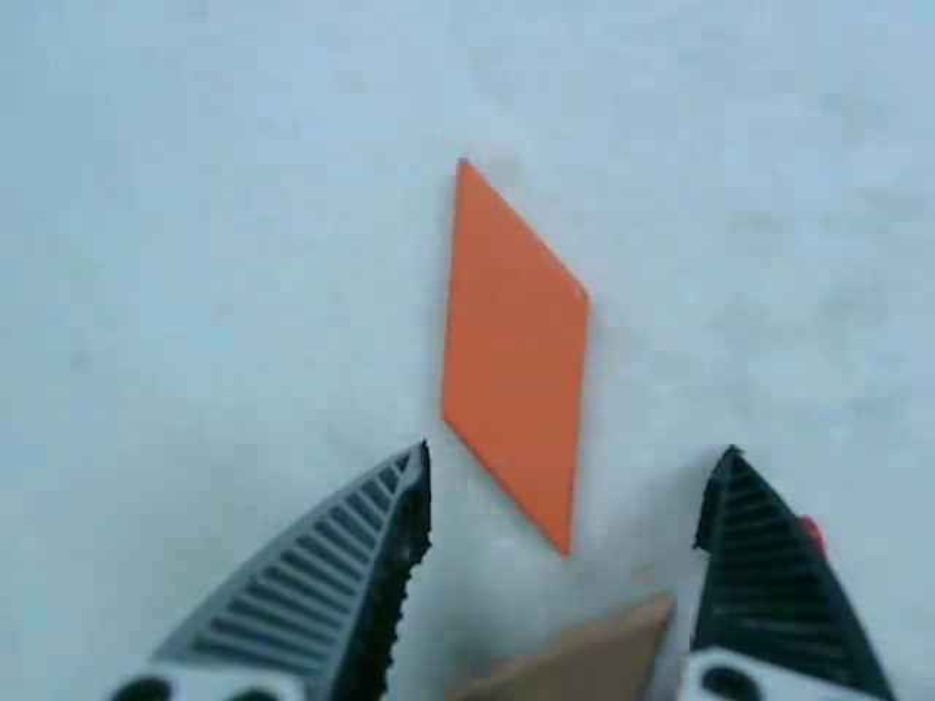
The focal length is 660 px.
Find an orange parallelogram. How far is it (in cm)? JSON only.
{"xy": [513, 351], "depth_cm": 12.5}
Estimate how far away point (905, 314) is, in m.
0.114
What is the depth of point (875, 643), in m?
0.116
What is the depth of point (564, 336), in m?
0.123
